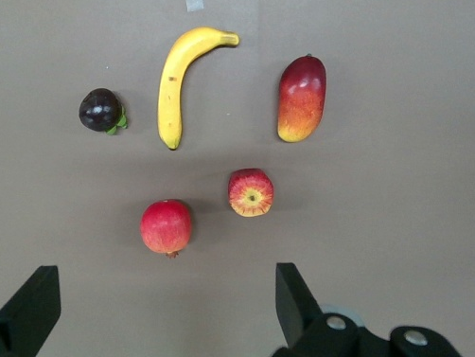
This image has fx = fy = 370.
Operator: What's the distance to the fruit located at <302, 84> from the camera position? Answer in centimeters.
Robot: around 48.3cm
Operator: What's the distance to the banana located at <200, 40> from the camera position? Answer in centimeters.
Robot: around 50.4cm
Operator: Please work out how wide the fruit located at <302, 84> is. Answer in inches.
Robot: around 2.3in
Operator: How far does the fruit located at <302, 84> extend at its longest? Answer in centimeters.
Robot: around 11.5cm
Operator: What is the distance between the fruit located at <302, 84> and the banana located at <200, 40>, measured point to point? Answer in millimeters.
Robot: around 150mm
